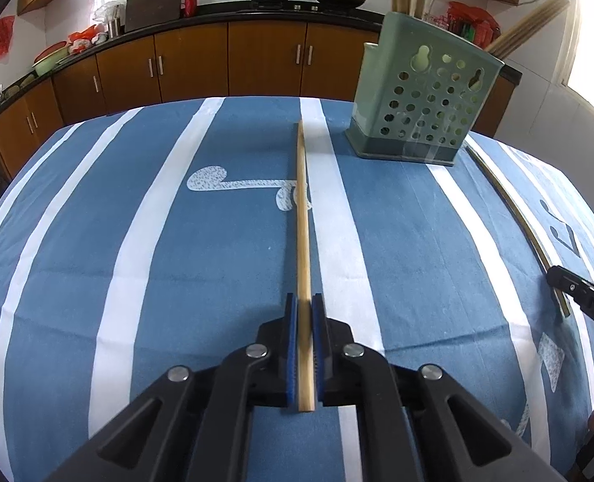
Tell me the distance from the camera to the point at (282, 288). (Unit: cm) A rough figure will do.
Approx. 14 centimetres.
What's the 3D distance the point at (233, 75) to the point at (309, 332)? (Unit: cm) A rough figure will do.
Approx. 133 centimetres.
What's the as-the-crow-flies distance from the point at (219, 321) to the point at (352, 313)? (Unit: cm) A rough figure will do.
Approx. 7 centimetres.
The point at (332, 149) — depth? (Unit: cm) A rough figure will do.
Approx. 24 centimetres.
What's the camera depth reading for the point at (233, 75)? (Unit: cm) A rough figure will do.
Approx. 106 centimetres.
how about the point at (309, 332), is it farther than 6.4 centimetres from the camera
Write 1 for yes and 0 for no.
1
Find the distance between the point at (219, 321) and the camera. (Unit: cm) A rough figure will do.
Approx. 12 centimetres.
